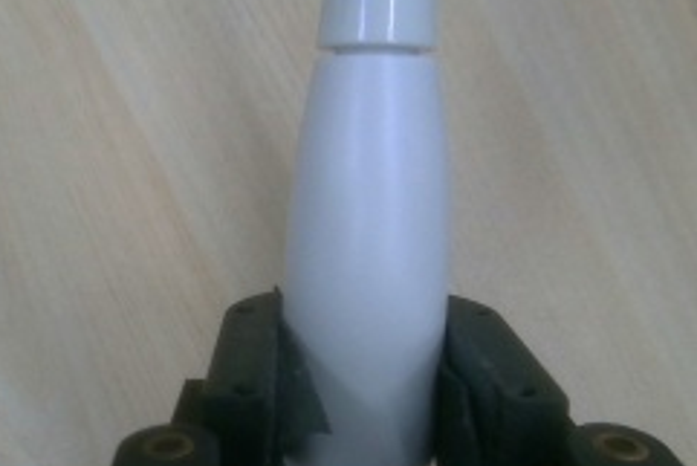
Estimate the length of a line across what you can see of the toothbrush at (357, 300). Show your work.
Physical size ≈ 2.2 cm
Endpoints: (284, 300), (443, 301)
Size in pixels = √((443 - 284)² + (301 - 300)²) = 159 px
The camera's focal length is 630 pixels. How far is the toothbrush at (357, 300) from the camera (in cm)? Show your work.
Depth = focal length · physical size / size in pixels = 630 · 2.2 / 159 = 8.7 cm
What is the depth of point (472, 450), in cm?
7.8
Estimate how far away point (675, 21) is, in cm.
15.2
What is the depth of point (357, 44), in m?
0.080
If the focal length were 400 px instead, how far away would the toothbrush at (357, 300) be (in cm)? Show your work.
Depth = focal length · physical size / size in pixels = 400 · 2.2 / 159 = 5.5 cm
